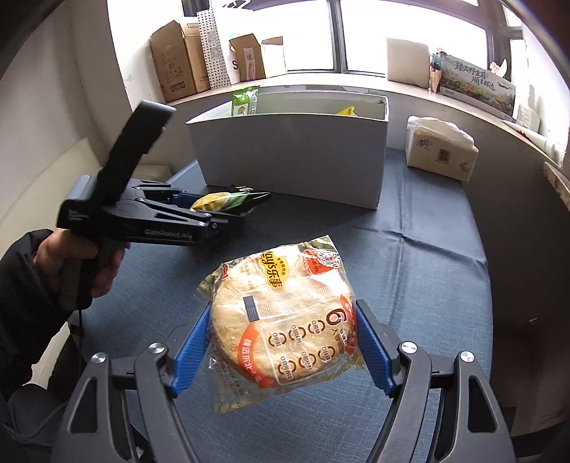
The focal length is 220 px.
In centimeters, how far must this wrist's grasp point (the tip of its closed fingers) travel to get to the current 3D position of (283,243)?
12.5

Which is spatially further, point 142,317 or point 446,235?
point 446,235

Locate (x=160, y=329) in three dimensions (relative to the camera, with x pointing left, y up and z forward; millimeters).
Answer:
(123, -85, 189)

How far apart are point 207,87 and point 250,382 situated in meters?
1.010

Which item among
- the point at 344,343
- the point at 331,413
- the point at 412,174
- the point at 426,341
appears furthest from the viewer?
the point at 412,174

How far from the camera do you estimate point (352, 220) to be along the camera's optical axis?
259 millimetres

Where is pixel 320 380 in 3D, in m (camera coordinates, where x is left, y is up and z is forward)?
(-0.020, -0.068, 0.095)

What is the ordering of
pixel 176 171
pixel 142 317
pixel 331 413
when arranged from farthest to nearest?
pixel 176 171
pixel 142 317
pixel 331 413

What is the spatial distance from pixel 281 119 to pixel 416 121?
0.829ft

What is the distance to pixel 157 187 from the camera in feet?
0.702

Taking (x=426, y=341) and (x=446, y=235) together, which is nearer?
(x=426, y=341)

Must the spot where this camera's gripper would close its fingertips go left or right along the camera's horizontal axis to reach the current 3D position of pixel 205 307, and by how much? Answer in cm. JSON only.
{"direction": "left", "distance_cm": 4.1}

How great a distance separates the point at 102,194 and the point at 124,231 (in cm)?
3.4

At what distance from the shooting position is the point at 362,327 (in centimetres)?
9.5

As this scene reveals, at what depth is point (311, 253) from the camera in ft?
0.410

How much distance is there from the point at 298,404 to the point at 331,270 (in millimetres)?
109

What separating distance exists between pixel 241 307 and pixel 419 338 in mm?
157

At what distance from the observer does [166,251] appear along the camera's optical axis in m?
0.264

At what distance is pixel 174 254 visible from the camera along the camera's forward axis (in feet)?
0.848

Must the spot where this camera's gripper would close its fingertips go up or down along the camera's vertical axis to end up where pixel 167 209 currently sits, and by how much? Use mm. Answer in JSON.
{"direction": "up", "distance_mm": 68}

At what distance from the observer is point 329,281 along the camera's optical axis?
0.112m

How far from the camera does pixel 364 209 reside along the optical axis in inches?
10.69

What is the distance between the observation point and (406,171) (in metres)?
0.330

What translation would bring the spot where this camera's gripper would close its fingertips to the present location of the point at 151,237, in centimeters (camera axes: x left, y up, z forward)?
(9.7, 4.3, 1.3)

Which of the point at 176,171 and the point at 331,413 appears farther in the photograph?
the point at 176,171

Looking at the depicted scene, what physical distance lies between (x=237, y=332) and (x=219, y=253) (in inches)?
6.47

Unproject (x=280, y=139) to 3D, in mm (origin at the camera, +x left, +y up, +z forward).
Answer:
(0, 132, 249)
